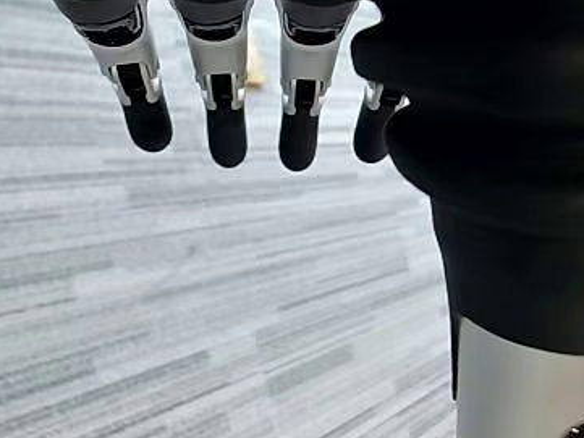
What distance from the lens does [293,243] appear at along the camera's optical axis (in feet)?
2.846

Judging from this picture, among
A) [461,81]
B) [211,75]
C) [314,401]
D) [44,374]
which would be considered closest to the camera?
[461,81]

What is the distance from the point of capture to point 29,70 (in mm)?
634

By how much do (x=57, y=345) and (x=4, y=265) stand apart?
109 millimetres

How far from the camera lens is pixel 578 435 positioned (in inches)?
2.44

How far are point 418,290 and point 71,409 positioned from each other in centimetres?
73.7

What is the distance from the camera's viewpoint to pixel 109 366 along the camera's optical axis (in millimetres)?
607

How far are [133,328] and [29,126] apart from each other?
283 mm

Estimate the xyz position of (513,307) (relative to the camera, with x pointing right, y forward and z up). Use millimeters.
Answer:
(25, 57, -10)

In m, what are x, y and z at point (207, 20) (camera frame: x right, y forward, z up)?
(-0.022, 0.133, 0.051)

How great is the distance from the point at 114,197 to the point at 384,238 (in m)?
0.570

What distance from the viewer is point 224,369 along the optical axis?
2.352ft

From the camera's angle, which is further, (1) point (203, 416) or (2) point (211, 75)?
(1) point (203, 416)

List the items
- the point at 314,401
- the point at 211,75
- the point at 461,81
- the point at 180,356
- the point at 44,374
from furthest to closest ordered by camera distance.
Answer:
the point at 314,401
the point at 180,356
the point at 44,374
the point at 211,75
the point at 461,81

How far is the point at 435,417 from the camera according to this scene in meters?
1.024

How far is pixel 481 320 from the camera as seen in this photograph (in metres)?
0.063

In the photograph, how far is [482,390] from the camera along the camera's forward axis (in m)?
0.068

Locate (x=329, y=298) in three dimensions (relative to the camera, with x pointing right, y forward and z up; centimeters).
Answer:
(6.7, 89.5, -14.2)

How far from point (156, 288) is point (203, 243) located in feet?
0.346

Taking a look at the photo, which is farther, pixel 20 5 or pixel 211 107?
pixel 20 5

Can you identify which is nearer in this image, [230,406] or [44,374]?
[44,374]

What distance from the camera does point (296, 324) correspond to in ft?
2.729

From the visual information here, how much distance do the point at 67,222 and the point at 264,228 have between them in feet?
1.049
